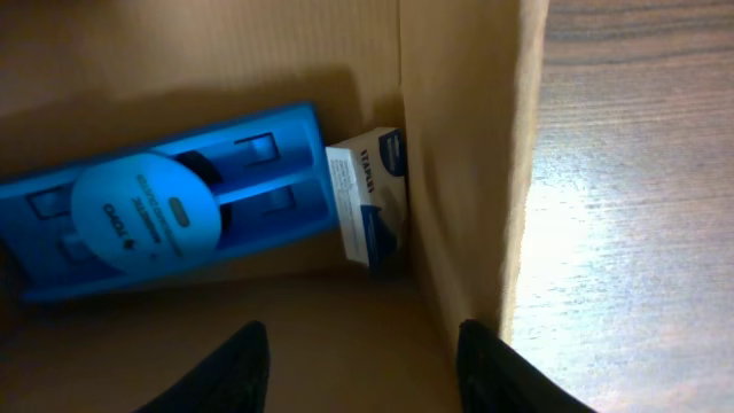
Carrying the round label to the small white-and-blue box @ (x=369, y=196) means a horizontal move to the right in the frame.
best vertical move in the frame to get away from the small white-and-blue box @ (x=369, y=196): down
